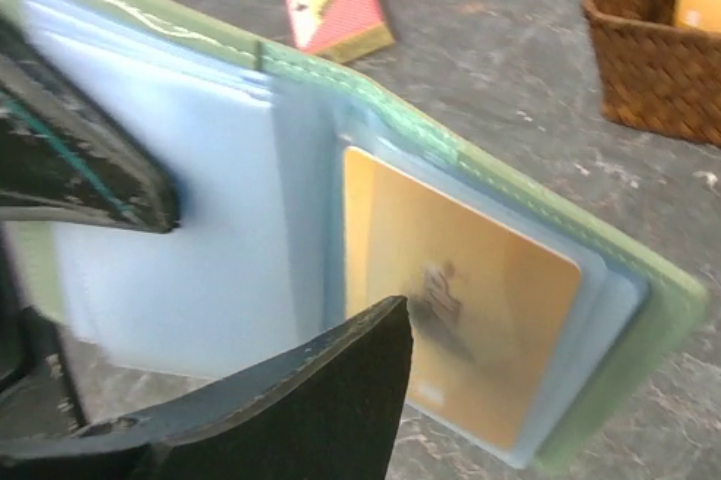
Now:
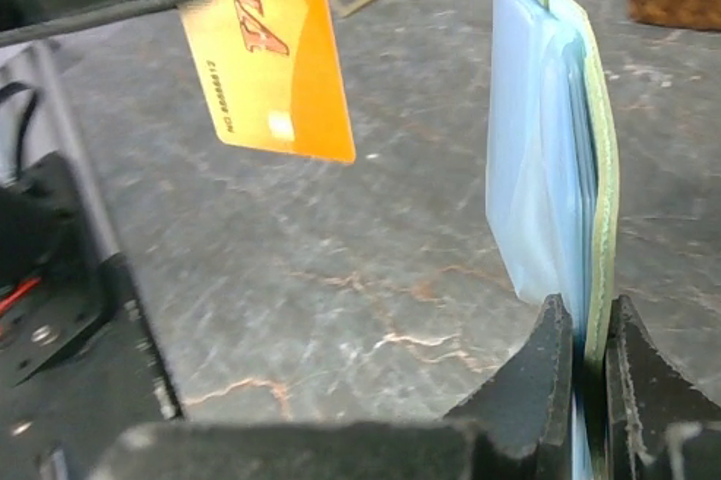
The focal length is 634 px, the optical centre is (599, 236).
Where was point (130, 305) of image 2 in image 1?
[53, 359]
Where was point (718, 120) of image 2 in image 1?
[682, 225]
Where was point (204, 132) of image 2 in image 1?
hidden
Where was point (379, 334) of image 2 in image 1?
hidden
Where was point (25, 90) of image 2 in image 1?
out of view
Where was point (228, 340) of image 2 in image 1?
hidden
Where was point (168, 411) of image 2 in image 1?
hidden
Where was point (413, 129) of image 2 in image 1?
hidden
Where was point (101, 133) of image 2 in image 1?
hidden
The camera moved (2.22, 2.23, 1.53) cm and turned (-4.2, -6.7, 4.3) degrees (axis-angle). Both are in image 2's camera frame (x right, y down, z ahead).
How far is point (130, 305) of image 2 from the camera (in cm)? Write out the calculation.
In image 1: (53, 359)
Lens distortion: small
Corrected for the turn = (53, 359) rotated by (4.2, 6.7, -4.3) degrees = (184, 337)
Parallax in x = 184 − 130 = 54 px
Pixels from centre = 184 − 599 = -415 px
Depth = (focal length × move right − pixels from centre × move ahead) ÷ parallax = (634 × 2.22 − (-415) × 1.53) ÷ 54 = (1407.48 − (-634.95)) ÷ 54 = 2042.43 ÷ 54 = 37.8 cm
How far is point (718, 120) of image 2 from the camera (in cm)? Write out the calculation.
In image 1: (682, 225)
Lens distortion: small
Corrected for the turn = (682, 225) rotated by (4.2, 6.7, -4.3) degrees = (757, 168)
Parallax in y = 168 − 120 = 48 px
Pixels from centre = 168 − 236 = -68 px
Depth = (focal length × move down − pixels from centre × move ahead) ÷ parallax = (634 × 2.23 − (-68) × 1.53) ÷ 48 = (1413.82 − (-104.04)) ÷ 48 = 1517.86 ÷ 48 = 31.6 cm
